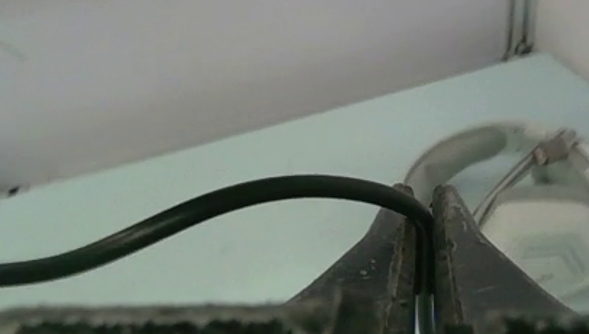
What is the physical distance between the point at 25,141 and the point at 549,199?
0.576 m

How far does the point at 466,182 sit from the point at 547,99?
19.2 centimetres

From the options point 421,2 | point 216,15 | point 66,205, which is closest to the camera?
point 66,205

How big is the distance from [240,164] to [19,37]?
253mm

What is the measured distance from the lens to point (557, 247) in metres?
0.426

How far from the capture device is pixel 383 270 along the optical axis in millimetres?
92

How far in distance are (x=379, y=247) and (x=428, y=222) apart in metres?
0.017

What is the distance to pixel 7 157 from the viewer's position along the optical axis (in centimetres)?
76.3

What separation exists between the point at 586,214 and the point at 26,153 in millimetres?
608

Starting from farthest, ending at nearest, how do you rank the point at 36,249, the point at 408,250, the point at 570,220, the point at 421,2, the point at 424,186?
1. the point at 421,2
2. the point at 36,249
3. the point at 424,186
4. the point at 570,220
5. the point at 408,250

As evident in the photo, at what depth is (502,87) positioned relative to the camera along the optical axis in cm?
73.5

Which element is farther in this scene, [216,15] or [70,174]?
[70,174]

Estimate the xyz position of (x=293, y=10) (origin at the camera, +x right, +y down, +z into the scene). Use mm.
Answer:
(1, -186, 749)

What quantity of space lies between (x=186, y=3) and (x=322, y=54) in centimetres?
17.7

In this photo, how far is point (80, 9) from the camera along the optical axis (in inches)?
27.09

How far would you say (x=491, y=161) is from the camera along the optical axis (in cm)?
62.0

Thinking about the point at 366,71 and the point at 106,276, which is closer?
the point at 106,276

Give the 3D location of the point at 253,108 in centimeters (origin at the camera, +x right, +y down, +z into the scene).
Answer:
(-4.8, -7.5, 81.1)

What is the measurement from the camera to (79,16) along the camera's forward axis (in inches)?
27.26

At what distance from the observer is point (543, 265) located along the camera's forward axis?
43.5 cm

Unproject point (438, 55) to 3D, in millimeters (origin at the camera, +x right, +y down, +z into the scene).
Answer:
(200, -154, 844)

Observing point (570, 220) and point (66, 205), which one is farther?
point (66, 205)

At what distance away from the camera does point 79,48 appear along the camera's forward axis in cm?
71.2
